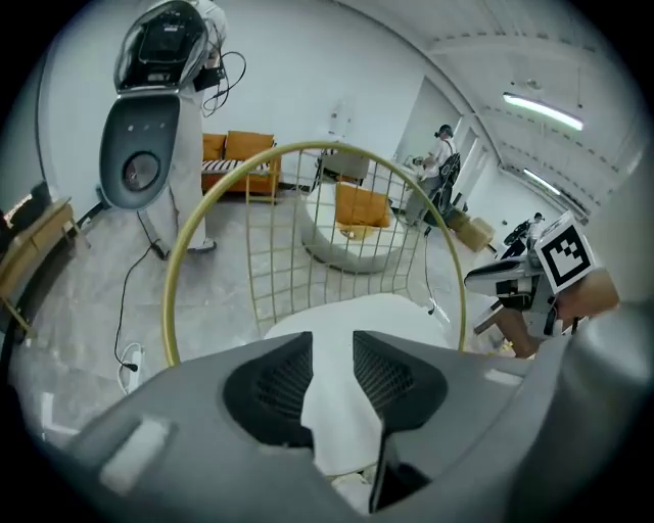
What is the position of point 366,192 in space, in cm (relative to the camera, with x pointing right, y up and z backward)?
(33.4, 60.1, -131.8)

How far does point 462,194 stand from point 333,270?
4701 mm

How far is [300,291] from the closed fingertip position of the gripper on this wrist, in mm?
829

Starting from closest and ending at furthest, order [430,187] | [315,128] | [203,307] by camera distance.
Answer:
1. [203,307]
2. [315,128]
3. [430,187]

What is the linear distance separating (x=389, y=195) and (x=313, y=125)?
144.2cm

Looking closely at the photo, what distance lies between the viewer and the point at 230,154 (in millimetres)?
1329

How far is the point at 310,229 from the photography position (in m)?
1.054

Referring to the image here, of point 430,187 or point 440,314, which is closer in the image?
point 440,314

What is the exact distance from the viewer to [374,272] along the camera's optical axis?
48.01 inches

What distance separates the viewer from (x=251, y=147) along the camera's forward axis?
138.8 cm

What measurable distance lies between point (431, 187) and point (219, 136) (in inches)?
111.09

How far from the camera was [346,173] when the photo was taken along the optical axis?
4.251ft

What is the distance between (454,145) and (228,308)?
3.023 meters

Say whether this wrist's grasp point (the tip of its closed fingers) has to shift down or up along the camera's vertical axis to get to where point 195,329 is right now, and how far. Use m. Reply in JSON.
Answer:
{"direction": "down", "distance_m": 0.278}

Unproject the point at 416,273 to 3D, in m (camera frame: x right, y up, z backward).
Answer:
(0.855, -0.143, -1.402)

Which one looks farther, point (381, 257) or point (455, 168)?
point (455, 168)

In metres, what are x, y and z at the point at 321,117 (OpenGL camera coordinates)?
(-0.100, 1.741, -1.515)

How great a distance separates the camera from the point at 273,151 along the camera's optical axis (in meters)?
0.170

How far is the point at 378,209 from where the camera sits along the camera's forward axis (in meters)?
1.315

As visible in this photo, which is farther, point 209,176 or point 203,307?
point 209,176

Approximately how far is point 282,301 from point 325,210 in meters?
0.739

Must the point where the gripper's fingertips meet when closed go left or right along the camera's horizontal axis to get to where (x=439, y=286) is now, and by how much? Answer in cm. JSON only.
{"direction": "right", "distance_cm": 110.0}

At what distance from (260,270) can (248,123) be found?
1770mm

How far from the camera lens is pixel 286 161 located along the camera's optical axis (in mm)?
1792

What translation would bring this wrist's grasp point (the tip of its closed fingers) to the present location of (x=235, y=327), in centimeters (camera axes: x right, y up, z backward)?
(-45.2, -27.3, -52.1)

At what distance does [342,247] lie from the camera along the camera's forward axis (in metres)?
1.004

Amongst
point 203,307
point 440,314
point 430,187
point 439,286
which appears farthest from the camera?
point 430,187
